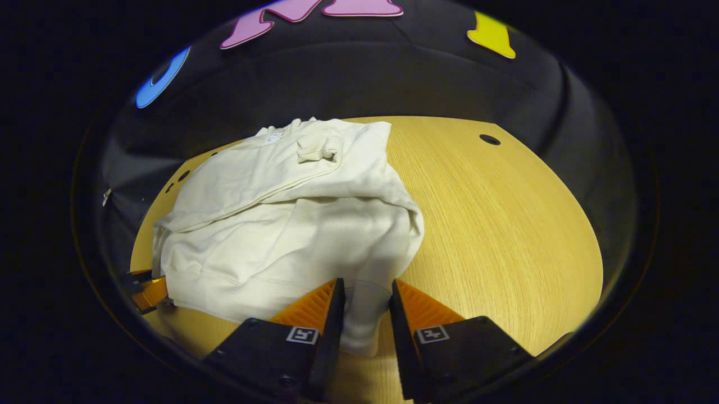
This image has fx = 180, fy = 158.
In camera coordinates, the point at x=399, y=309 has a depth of 0.10 m.
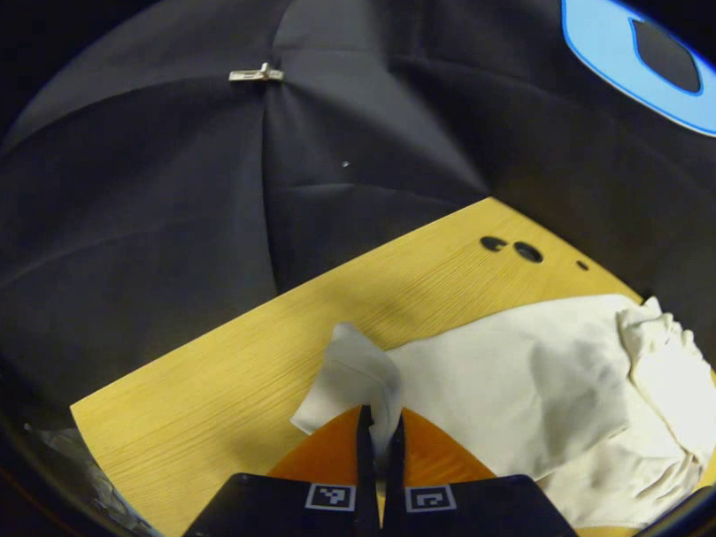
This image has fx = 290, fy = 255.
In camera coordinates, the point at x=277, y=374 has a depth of 0.21 m.
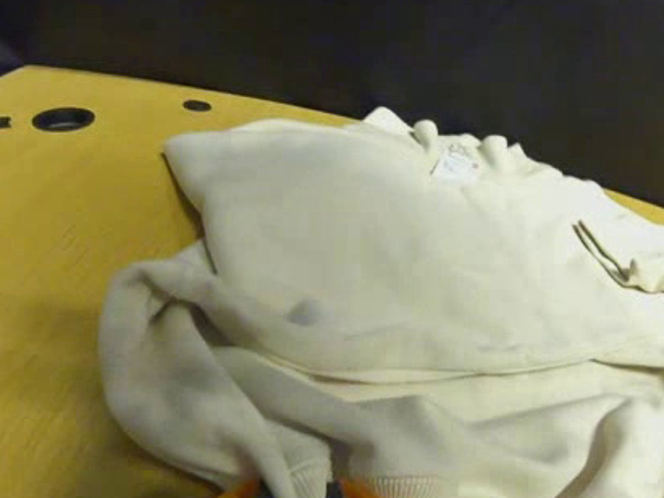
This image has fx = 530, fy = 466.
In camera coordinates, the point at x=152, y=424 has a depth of 0.15 m.
